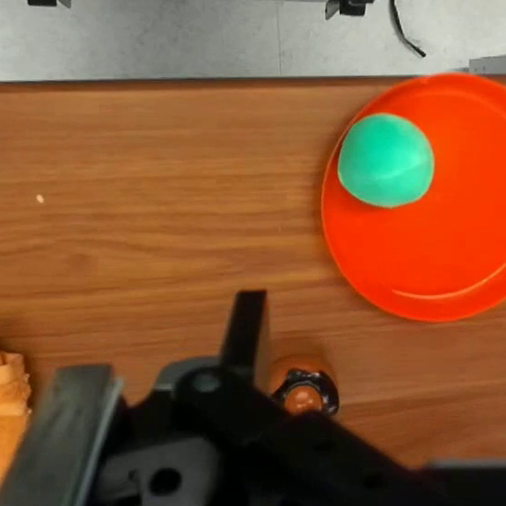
The ball at (x=385, y=159) has a width of seven centimetres.
Along the camera's viewing axis, the ball at (x=385, y=159) is forty-four centimetres out.
The donut at (x=305, y=386) appears at a camera distance of fifty-one centimetres.
The ball at (x=385, y=159) and the donut at (x=305, y=386) are eighteen centimetres apart.
